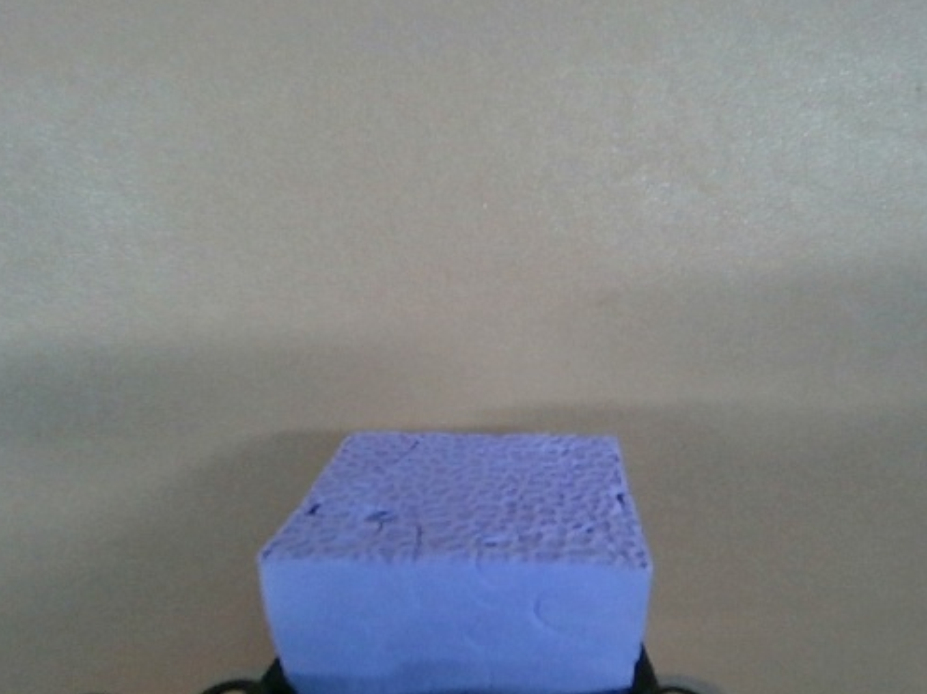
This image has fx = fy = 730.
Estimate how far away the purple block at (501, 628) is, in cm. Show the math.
True size ≈ 5.9 cm
Endpoints: (270, 626), (641, 630)
Size in pixels = sqrt((641 - 270)^2 + (630 - 626)^2) = 371 px
Depth = focal length * true size / size in pixels = 730 * 5.9 / 371 = 11.6 cm
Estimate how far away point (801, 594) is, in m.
0.239
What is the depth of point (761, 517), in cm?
23.4
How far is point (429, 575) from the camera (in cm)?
11.1
